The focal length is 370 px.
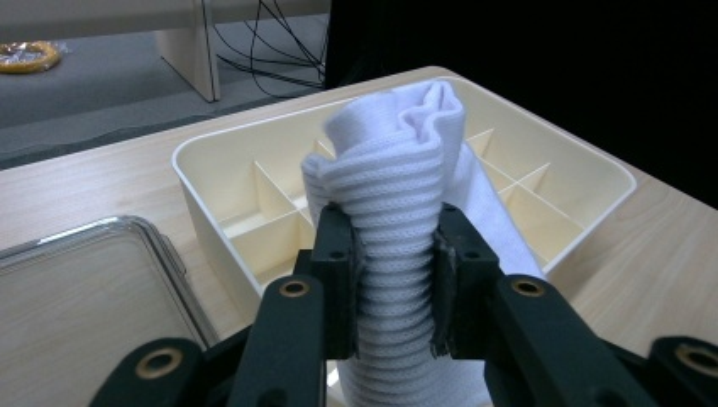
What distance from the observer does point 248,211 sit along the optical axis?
0.289 meters

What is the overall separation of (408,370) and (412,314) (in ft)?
0.041

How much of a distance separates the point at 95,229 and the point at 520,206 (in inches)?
12.81

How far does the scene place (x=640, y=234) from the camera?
356 mm

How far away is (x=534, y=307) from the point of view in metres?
0.061

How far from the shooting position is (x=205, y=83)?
5.405ft

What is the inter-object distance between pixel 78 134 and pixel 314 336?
5.701 feet

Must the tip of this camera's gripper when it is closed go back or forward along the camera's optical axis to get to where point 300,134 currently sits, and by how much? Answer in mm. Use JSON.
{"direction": "forward", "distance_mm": 173}

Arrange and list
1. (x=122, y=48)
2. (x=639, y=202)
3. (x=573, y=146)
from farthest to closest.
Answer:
(x=122, y=48) > (x=639, y=202) > (x=573, y=146)

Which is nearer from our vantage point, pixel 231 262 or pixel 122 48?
pixel 231 262

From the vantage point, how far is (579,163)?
1.012 ft

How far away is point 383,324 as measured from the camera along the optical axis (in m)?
0.083

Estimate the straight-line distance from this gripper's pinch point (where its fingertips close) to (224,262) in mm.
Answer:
122

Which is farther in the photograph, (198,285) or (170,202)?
(170,202)

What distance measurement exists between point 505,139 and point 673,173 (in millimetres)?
443

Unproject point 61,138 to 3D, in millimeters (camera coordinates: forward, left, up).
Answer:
(1370, 1119, 246)

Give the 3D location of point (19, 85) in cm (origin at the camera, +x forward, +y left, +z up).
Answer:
(156.5, 145.5, 50.5)

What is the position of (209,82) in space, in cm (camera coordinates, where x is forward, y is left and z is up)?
(163.4, 67.0, 54.2)

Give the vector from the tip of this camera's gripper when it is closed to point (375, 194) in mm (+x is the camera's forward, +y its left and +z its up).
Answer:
(-33, 6, 10)

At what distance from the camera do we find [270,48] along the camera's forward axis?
2.017 metres

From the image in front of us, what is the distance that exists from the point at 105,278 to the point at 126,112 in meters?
1.606

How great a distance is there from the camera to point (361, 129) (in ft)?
0.291

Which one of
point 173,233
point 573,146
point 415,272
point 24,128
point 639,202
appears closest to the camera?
point 415,272

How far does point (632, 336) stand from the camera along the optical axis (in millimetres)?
269

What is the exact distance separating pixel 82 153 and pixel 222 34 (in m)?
1.995

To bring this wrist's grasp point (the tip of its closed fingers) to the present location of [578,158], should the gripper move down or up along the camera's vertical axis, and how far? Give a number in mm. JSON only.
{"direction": "up", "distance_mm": 46}

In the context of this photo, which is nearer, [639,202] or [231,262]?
[231,262]
